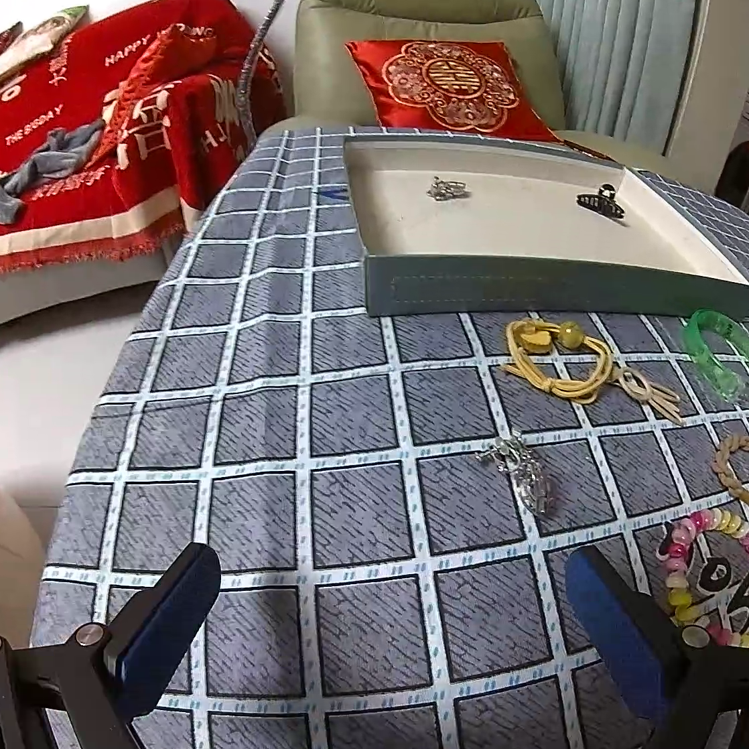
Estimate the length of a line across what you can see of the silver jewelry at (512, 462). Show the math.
Actual size ~ 3.1 cm
Endpoints: (492, 442), (548, 499)
Size in pixels = sqrt((548 - 492)**2 + (499 - 442)**2) = 80 px
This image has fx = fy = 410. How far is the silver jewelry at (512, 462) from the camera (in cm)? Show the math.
Distance = focal length * actual size / size in pixels = 410 * 3.1 / 80 = 15.9 cm
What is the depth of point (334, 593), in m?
0.125
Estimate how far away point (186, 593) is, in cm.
8.6
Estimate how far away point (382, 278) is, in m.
0.178
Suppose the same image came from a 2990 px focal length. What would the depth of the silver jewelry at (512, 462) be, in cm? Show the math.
Distance = focal length * actual size / size in pixels = 2990 * 3.1 / 80 = 115.9 cm
